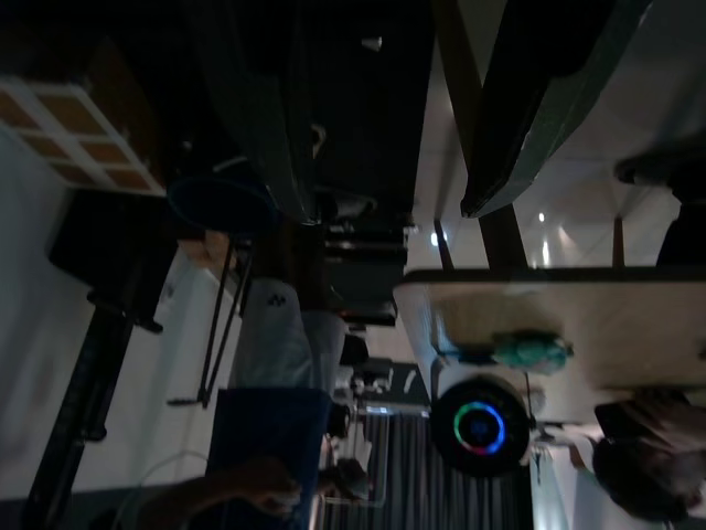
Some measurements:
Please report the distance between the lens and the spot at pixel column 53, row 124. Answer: It's about 91.1 cm away.
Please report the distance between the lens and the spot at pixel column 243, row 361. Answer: It's about 112.0 cm away.
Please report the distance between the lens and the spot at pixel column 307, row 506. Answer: It's about 106.9 cm away.
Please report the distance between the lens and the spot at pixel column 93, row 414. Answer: It's about 106.8 cm away.
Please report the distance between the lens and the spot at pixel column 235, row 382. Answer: It's about 110.6 cm away.
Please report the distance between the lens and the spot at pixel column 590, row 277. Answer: It's about 47.4 cm away.
